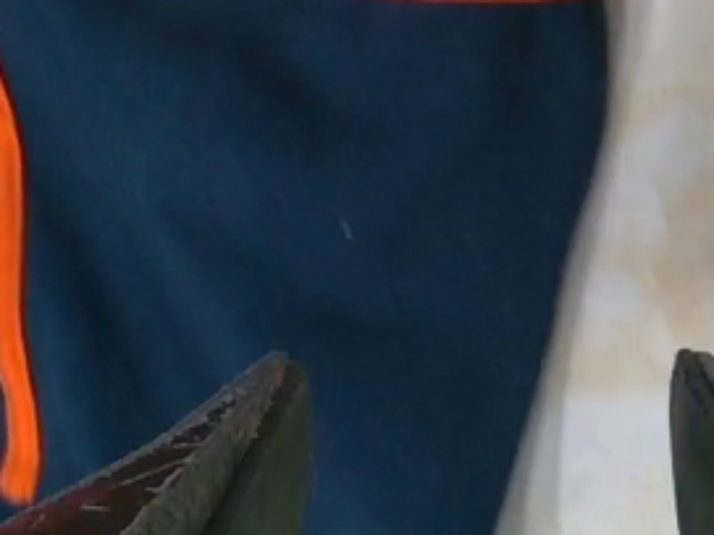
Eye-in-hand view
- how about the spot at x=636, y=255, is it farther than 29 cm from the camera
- Nope.
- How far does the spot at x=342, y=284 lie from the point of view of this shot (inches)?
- About 8.1 in.
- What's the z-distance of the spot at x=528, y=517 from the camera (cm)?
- About 21.2 cm.
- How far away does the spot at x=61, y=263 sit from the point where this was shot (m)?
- About 0.237 m.
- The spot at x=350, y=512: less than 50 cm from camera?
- Yep.
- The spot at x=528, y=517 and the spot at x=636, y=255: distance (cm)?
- About 5.6 cm.
